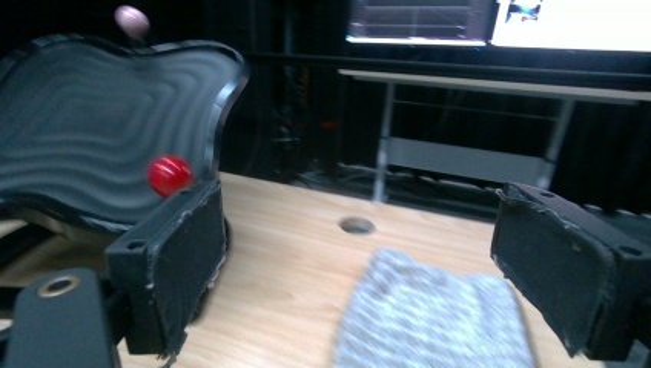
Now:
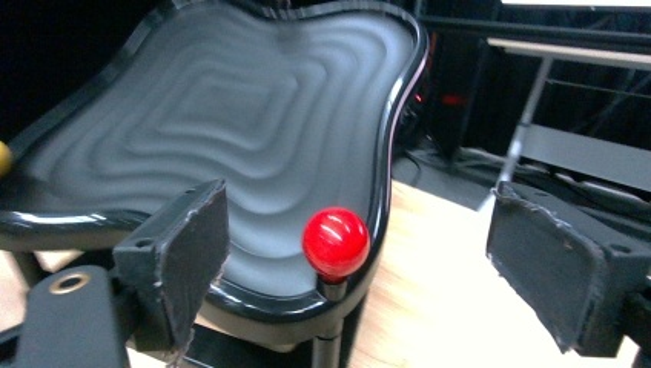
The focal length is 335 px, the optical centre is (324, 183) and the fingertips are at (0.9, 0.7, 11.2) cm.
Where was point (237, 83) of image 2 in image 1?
[101, 102]
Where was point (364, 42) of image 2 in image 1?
[204, 68]
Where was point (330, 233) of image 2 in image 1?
[166, 170]
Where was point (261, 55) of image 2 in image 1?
[121, 81]
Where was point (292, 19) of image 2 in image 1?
[146, 54]
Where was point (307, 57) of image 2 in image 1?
[160, 80]
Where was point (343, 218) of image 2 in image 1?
[175, 162]
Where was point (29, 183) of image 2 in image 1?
out of view
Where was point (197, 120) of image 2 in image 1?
[68, 130]
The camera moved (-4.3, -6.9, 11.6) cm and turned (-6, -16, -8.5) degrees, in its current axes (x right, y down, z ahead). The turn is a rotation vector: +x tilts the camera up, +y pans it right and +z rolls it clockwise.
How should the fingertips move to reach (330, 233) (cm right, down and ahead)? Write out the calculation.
Match in image 1: (166, 170)
Lens distortion: small
Without the rotation = (166, 170) rotated by (6, 16, 8.5) degrees = (274, 122)
Parallax in y = 122 - 233 = -111 px
Pixels from centre = 122 - 183 = -61 px
Depth = (focal length * move down - pixels from centre * move ahead) / parallax = (335 * (-6.9) - (-61) * 11.6) / (-111) = (-2311.5 - (-707.6)) / (-111) = -1603.9 / (-111) = 14.4 cm
Right of the camera = (x - centre x) * depth / focal length = (330 - 324) * 14.4 / 335 = 0.3 cm
Down from the camera = (y - centre y) * depth / focal length = (233 - 183) * 14.4 / 335 = 2.1 cm
From the fingertips = (right, down, depth) - fingertips = (0.3, 2.1, 14.4) - (0.9, 0.7, 11.2) = (-0.6, 1.4, 3.2) cm
Between the fingers? no
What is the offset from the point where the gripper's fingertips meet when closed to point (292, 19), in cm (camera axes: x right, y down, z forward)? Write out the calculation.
Match in image 1: (146, 54)
Lens distortion: small, but the shift is too small to rely on once the turn is undone
Depth by eye ≈ 31.7 cm
Right of the camera ≈ -3.1 cm
Down from the camera ≈ -15.7 cm
From the fingertips = (right, down, depth) - fingertips = (-3.1, -15.7, 31.7) - (0.9, 0.7, 11.2) = (-4.0, -16.4, 20.5) cm
Between the fingers? no
